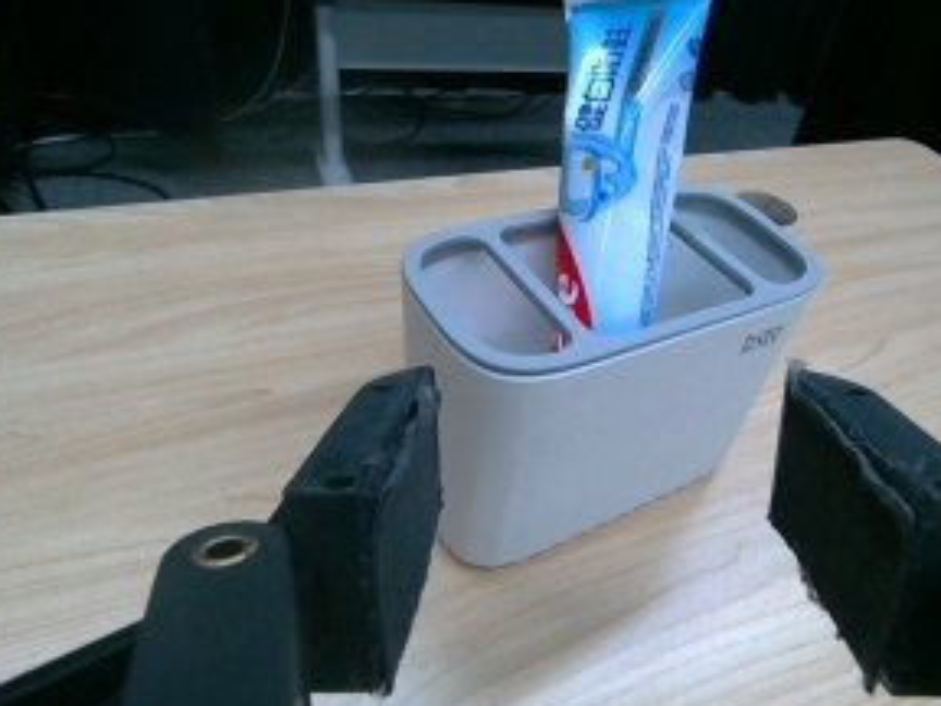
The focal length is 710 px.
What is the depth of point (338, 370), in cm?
34.6
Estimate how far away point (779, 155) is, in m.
0.605
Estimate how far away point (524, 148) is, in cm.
192.2
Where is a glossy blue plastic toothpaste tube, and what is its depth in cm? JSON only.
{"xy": [635, 31], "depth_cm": 24.7}
